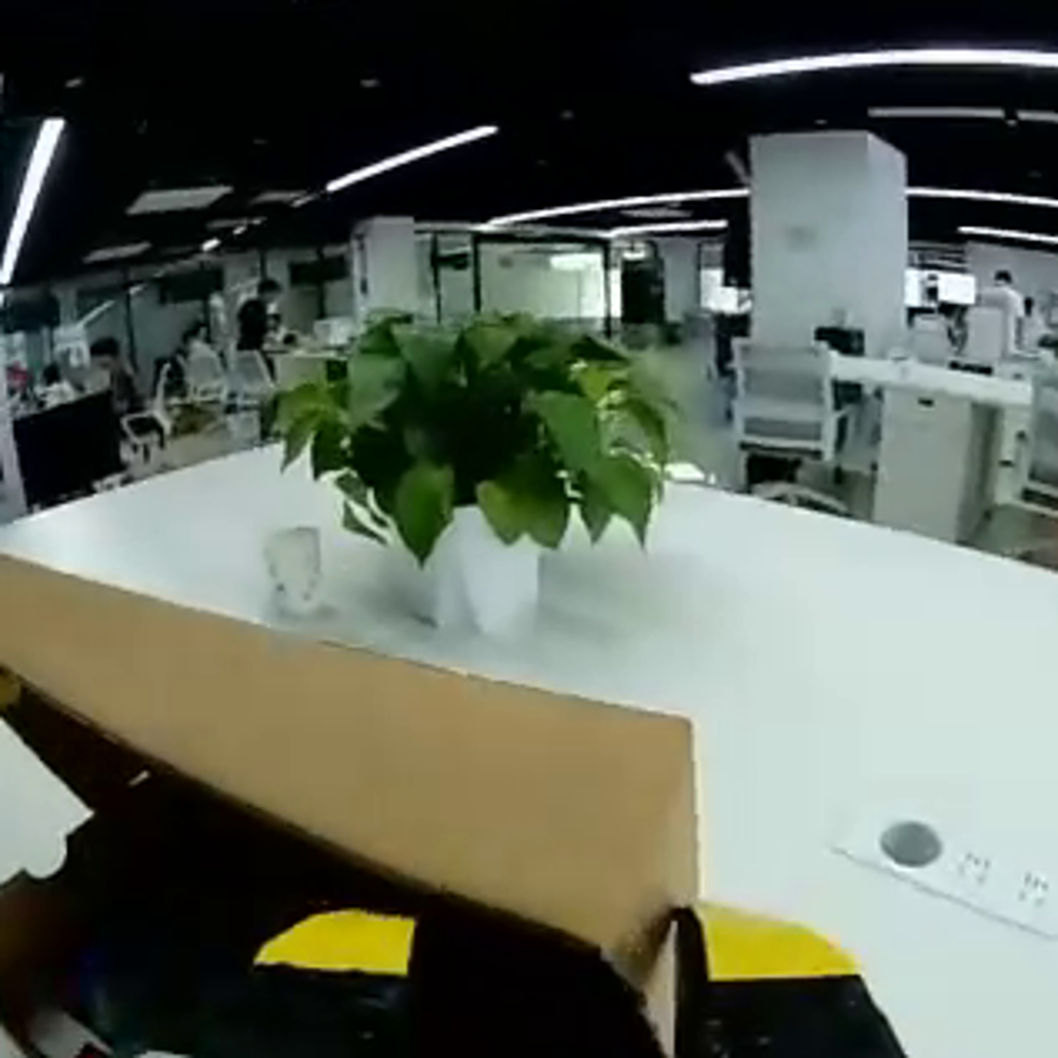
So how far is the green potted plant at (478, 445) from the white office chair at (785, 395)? 2791 mm
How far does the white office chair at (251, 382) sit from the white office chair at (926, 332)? 5110 mm
